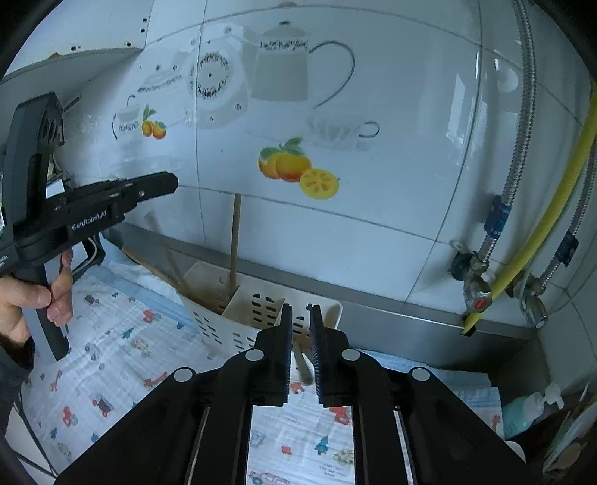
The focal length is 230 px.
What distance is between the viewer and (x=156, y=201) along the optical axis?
0.348 m

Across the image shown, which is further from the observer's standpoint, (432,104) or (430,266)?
(430,266)

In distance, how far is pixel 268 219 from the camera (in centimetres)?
30.4

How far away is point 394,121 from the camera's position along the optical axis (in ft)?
0.626

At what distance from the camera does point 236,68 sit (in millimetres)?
197

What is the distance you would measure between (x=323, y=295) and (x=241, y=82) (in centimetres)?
29.9

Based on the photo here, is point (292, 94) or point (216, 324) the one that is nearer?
point (292, 94)

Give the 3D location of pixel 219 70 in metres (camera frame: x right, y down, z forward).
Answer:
(-0.095, -0.222, 0.201)

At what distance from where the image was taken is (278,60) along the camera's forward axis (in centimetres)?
18.3

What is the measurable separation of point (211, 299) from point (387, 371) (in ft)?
0.923

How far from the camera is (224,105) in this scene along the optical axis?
22.7 cm

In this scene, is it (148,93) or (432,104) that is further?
(148,93)

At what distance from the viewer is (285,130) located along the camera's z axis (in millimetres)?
231

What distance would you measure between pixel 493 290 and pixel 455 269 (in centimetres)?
8.0

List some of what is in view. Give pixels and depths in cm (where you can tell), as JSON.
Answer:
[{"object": "yellow hose", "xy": [541, 223]}, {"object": "teal soap bottle", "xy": [522, 410]}, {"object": "grey handle", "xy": [303, 368]}, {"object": "wooden stick", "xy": [234, 238], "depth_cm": 25.7}, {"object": "white slotted holder", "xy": [238, 331], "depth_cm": 24.1}, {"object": "cloth", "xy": [112, 373]}]

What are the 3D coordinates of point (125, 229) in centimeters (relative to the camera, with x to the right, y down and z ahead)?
(-38.3, -5.4, 40.7)

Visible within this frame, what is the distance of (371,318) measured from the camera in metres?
0.313

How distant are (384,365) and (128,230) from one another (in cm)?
57.3
